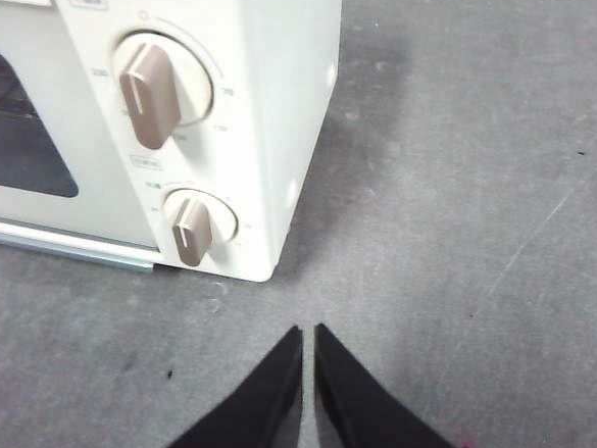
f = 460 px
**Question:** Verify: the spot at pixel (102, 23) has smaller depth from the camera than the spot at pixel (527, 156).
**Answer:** yes

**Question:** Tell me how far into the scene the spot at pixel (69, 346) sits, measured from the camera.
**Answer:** about 0.264 m

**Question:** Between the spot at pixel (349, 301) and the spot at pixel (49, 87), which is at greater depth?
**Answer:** the spot at pixel (349, 301)

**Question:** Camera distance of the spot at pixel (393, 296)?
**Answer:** about 0.283 m

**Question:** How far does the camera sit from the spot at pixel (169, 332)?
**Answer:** about 0.269 m

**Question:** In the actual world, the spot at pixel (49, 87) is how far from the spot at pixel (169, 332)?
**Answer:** about 0.147 m

